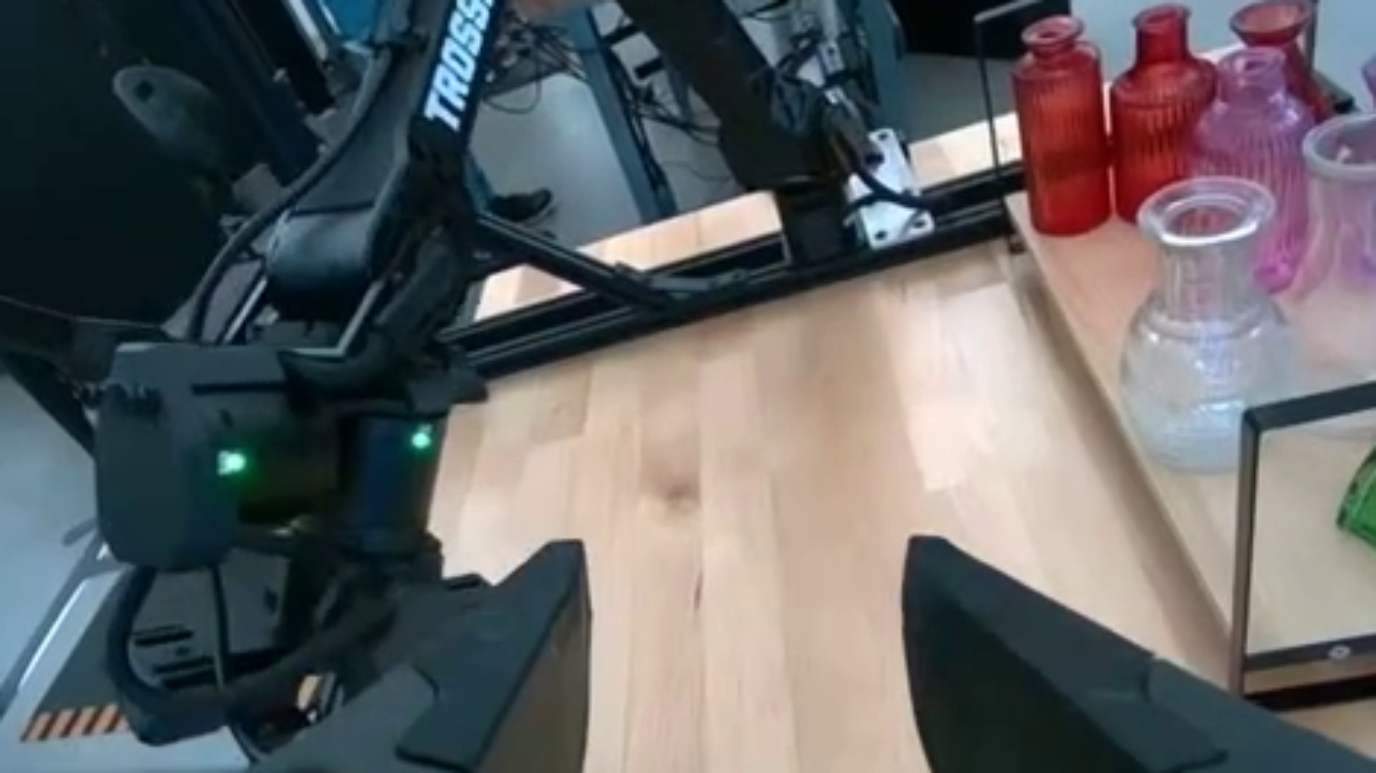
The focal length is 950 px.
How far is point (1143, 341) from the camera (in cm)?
45.4
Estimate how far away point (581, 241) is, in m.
2.666
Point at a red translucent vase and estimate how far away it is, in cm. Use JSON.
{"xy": [1058, 71], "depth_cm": 58.4}
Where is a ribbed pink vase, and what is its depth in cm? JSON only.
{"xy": [1260, 121], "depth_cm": 50.7}
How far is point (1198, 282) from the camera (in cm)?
40.9
